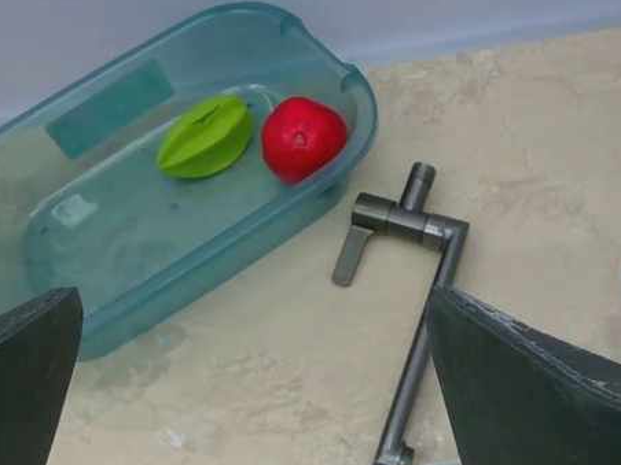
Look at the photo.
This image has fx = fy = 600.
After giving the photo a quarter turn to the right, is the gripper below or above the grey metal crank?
Above.

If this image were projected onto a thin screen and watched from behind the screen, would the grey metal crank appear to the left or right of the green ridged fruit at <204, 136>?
Left.

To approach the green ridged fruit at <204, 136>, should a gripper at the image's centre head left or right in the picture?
Left.

